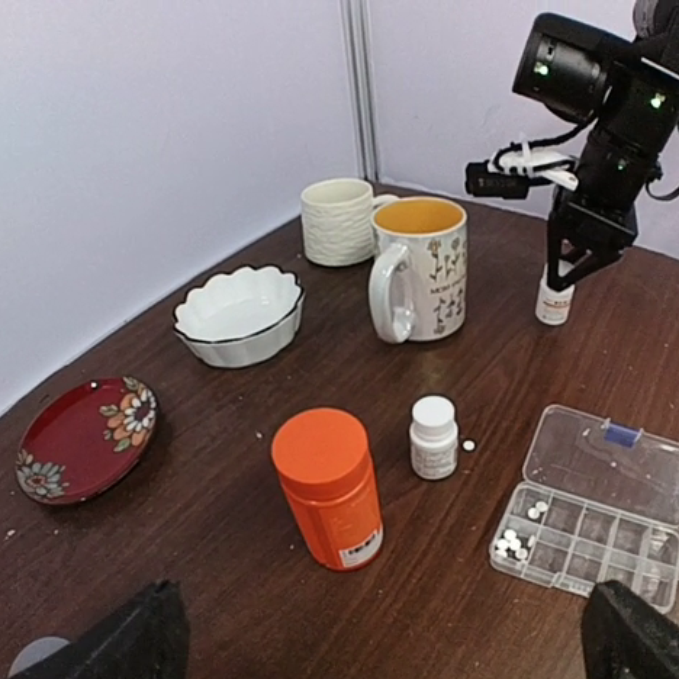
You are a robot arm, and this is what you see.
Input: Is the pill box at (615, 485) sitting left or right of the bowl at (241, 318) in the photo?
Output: Right.
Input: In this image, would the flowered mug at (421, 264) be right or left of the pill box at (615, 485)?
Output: Left.
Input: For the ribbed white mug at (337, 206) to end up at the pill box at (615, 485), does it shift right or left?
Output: Right.
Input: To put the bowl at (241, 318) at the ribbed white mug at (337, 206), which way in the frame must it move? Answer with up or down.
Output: Up.
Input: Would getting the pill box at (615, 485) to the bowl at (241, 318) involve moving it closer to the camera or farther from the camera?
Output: Farther.
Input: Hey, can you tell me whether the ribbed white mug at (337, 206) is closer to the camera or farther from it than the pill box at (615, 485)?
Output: Farther.
